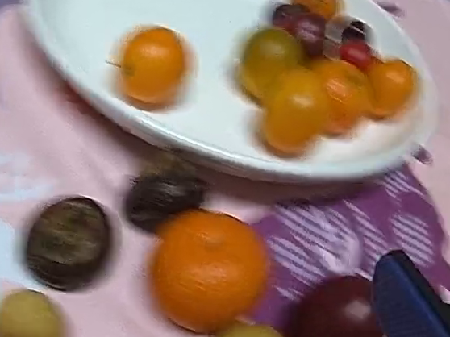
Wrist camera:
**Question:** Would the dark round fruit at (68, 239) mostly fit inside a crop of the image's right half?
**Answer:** no

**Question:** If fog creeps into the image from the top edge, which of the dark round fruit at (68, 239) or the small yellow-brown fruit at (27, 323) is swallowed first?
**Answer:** the dark round fruit

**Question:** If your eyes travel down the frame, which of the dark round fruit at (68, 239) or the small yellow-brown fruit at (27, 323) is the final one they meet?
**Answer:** the small yellow-brown fruit

